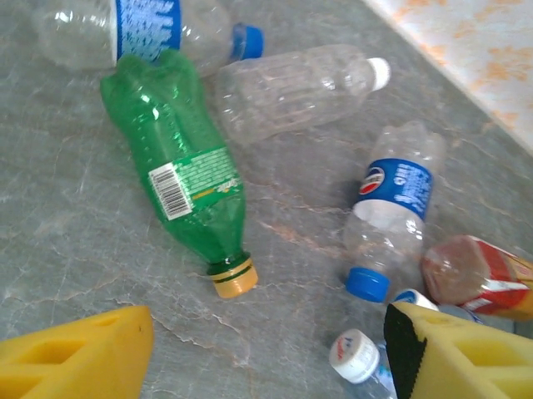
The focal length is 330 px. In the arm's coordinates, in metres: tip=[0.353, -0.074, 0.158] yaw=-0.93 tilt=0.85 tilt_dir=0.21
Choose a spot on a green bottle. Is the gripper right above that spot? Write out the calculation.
Green bottle: at (187, 174)
Going straight down, the gripper lands at: (176, 311)
Gap right in the picture ≈ -0.009 m, ignoring height (the point only appears right of the landing spot because of the viewpoint)
Gap up in the picture ≈ 0.077 m
Picture right, in the arm's axes = (cos(yaw), sin(yaw)) = (cos(-0.93), sin(-0.93)) = (0.598, -0.802)
Picture up, in the arm's axes = (-sin(yaw), cos(yaw)) = (0.802, 0.598)
Move = gap right × picture right + gap up × picture up = -0.009 × (0.598, -0.802) + 0.077 × (0.802, 0.598) = (0.056, 0.053) m
New position = tip + move = (0.353, -0.074) + (0.056, 0.053) = (0.409, -0.021) m
Length of the move = √(0.056² + 0.053²) = 0.077 m
Lined up (within 0.02 m)? 0.077 ≥ 0.02, so no
